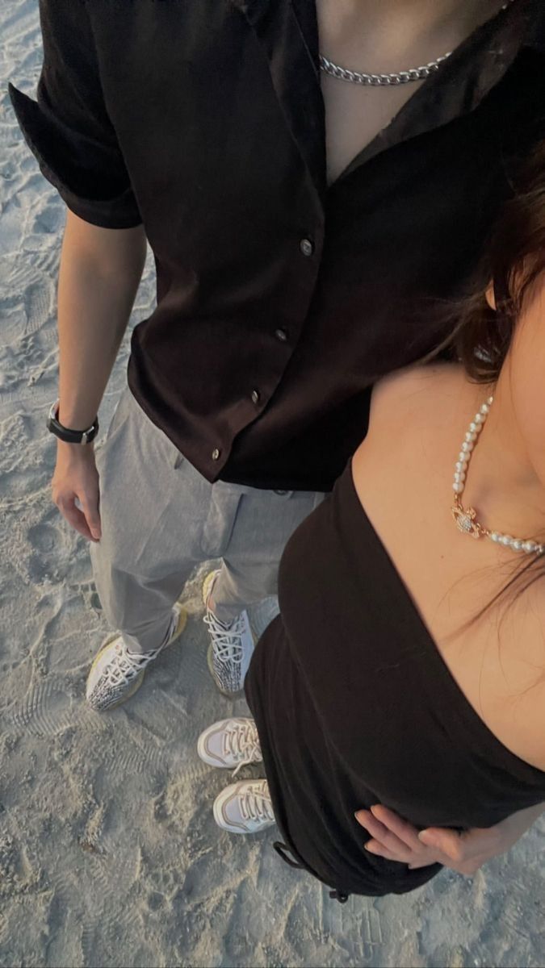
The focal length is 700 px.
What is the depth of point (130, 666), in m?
1.514
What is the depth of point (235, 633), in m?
1.554
